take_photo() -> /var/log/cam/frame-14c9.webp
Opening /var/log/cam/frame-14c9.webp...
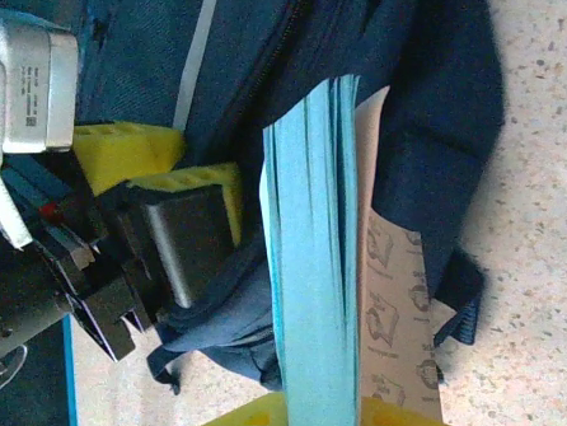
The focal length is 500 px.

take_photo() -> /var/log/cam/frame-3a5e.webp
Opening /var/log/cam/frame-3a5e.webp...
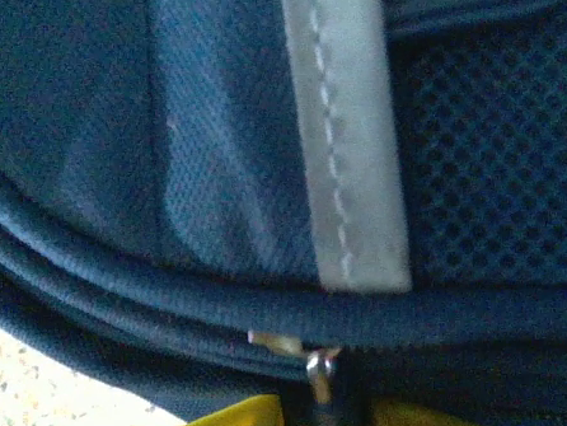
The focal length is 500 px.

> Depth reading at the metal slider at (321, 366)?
about 2.8 inches
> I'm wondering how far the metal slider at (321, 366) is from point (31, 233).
about 1.9 inches
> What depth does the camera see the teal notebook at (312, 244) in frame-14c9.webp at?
about 2.9 inches
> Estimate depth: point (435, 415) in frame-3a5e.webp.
about 3.0 inches
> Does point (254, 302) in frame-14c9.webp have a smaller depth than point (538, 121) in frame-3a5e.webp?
no
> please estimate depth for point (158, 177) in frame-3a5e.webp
about 2.9 inches
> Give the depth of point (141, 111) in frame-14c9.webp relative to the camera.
about 11.7 inches
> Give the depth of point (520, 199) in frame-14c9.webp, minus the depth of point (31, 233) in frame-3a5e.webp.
5.0 inches
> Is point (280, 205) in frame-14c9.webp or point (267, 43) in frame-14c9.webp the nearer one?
point (280, 205) in frame-14c9.webp
